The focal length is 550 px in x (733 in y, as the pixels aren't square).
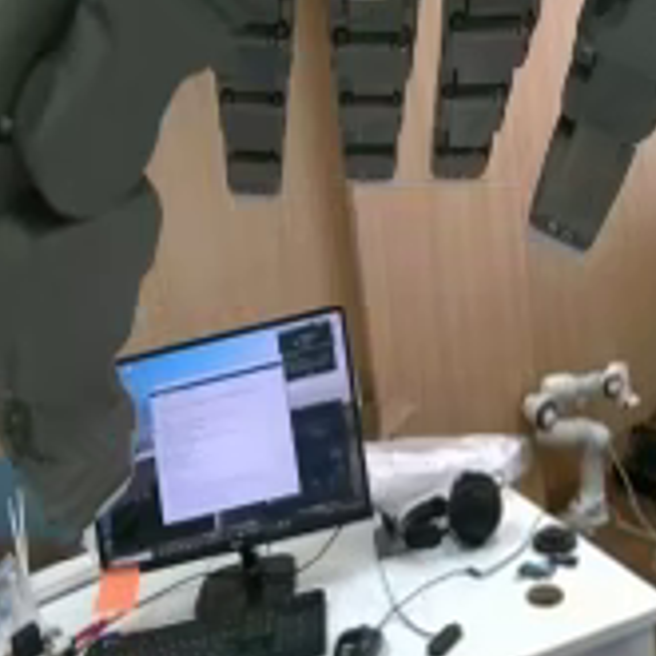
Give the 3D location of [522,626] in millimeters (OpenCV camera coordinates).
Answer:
(300, 346, 813)

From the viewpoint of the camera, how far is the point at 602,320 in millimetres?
2949

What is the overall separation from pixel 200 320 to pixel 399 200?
105.7 centimetres

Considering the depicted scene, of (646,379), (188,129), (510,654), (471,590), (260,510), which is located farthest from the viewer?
(646,379)

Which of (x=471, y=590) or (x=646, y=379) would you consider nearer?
(x=471, y=590)

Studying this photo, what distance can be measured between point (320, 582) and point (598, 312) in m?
2.44

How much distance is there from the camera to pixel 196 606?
3.417 ft

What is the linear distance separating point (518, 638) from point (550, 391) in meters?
1.99

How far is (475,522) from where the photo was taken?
1046 mm

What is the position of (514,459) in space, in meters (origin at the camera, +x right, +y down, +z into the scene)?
(0.427, 0.226, 1.225)

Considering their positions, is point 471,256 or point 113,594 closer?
point 113,594

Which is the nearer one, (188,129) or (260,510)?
(260,510)

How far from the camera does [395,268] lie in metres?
2.61

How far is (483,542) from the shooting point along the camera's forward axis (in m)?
1.05

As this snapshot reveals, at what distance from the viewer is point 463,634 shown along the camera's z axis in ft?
2.70

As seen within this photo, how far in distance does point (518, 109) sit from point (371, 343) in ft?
3.71

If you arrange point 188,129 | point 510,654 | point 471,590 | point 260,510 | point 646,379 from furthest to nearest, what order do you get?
point 646,379, point 188,129, point 260,510, point 471,590, point 510,654

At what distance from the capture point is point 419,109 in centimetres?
258.6

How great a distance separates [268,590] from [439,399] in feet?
5.83

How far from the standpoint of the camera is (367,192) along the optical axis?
2568 millimetres

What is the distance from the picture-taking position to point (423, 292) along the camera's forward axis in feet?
8.65

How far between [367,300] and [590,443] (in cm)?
120.2

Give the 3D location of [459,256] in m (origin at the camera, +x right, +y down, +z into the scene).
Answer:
(0.637, -0.260, 2.654)
